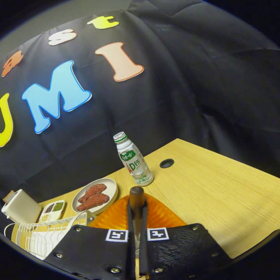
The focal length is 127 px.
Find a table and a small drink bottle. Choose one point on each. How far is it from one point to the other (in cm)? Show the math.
Table: pixel (215, 195), depth: about 22.5 cm
Small drink bottle: pixel (133, 159), depth: about 34.2 cm
Gap in the image plane: about 20.2 cm
Depth gap = 34.2 - 22.5 = 11.7 cm
Total distance = sqrt(gap in the image plane^2 + depth gap^2) = sqrt(20.2^2 + 11.7^2) = 23.3 cm
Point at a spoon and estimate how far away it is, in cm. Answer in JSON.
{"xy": [136, 200], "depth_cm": 10.7}
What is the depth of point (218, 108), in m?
0.505
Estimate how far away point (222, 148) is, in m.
0.603
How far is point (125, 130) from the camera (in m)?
0.595
